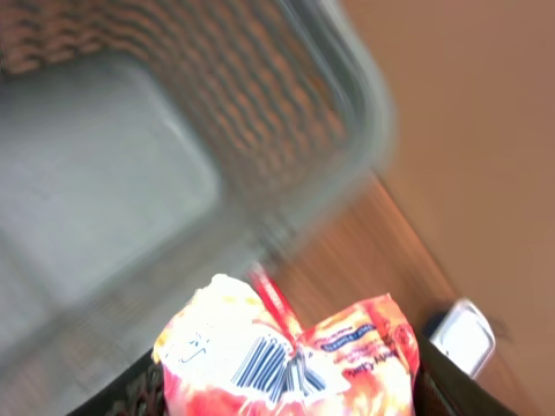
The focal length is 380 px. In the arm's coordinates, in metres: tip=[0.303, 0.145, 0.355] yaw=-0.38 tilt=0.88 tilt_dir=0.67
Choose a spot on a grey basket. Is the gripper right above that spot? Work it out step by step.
Grey basket: pixel (155, 128)
Where the gripper would land: (114, 320)
Gap right in the image: about 0.016 m
Gap up in the image: about 0.226 m
Image right, in the arm's axes = (cos(yaw), sin(yaw)) = (cos(-0.38), sin(-0.38)) = (0.929, -0.371)
Image up, in the arm's axes = (-sin(yaw), cos(yaw)) = (0.371, 0.929)
Move = gap right * image right + gap up * image up = 0.016 * (0.929, -0.371) + 0.226 * (0.371, 0.929) = (0.099, 0.204) m
Target = tip + move = (0.303, 0.145) + (0.099, 0.204) = (0.402, 0.349) m
Distance to move = sqrt(0.099^2 + 0.204^2) = 0.227 m
Lined up (within 0.02 m)? 0.227 >= 0.02, so no
